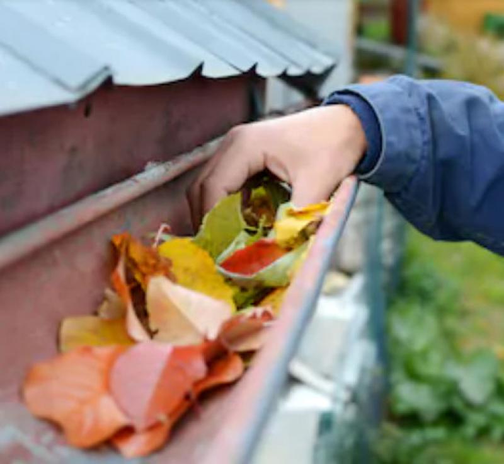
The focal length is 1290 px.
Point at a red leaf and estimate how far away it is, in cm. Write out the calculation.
Location: (77, 394)
Endpoints: (50, 360), (108, 437)
Span in pixels = √((108 - 50)² + (437 - 360)²) = 96 px
Actual span ≈ 5.9 cm
Depth = focal length × actual span / span in pixels = 1290 × 5.9 / 96 = 79.3 cm
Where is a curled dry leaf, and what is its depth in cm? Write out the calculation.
Location: (164, 428)
Endpoints: (123, 454), (240, 359)
Span in pixels = √((240 - 123)² + (454 - 359)²) = 151 px
Actual span ≈ 9.1 cm
Depth = focal length × actual span / span in pixels = 1290 × 9.1 / 151 = 77.7 cm
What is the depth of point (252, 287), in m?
0.921
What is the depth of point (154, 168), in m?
1.023
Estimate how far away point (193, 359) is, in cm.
80.6
